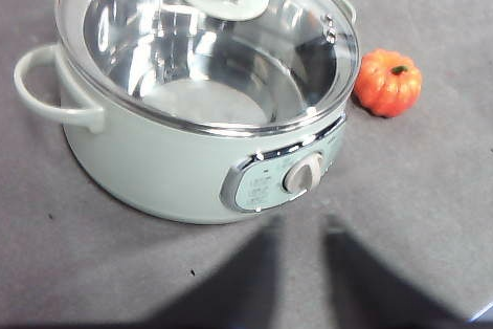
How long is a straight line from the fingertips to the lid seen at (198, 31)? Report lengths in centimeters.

38.8

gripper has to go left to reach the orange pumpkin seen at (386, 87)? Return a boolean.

False

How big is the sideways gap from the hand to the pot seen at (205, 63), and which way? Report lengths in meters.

0.104 to the left

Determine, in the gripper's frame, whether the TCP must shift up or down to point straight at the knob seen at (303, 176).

down

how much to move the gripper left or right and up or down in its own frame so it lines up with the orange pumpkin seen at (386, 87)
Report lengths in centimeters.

9.6 to the right; 6.8 down

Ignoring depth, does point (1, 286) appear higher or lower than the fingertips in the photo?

Lower

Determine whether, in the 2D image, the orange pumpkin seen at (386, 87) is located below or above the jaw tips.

Above

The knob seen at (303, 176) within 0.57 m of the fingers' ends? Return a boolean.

True

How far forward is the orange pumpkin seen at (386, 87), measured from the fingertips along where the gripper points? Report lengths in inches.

16.3

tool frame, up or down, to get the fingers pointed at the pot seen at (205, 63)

down

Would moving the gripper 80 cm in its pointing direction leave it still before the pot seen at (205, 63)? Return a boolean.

False

